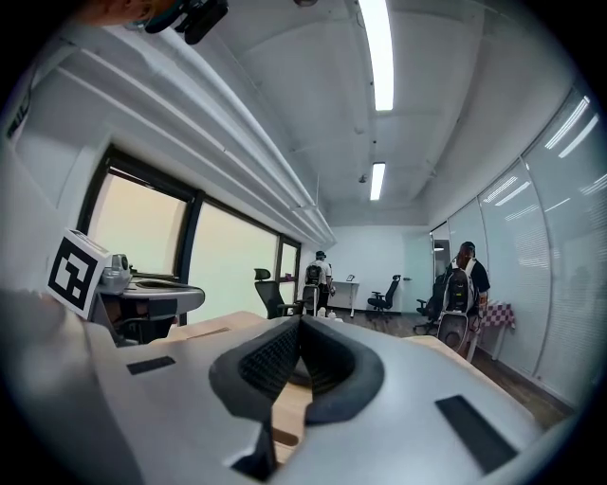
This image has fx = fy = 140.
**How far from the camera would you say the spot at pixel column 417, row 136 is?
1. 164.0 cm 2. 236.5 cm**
1

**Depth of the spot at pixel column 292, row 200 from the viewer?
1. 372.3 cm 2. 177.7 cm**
2

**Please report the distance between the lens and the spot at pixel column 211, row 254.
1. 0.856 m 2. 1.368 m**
2

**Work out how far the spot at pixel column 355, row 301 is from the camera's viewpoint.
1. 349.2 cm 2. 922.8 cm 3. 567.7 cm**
1

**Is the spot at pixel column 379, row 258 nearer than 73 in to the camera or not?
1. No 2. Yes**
1

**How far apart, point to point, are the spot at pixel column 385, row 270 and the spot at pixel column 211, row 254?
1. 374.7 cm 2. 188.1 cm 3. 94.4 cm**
1

